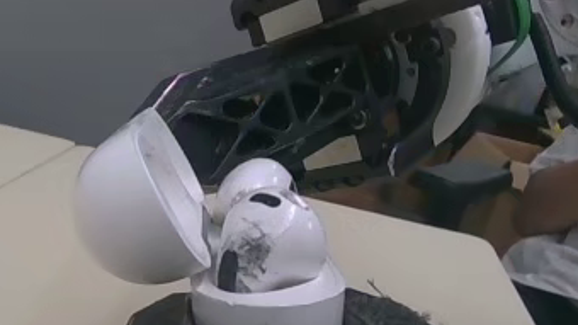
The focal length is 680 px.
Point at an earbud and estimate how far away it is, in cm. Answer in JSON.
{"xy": [272, 249], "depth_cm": 8.1}
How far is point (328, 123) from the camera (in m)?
0.162
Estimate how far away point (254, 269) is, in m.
0.081
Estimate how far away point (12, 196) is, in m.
0.493
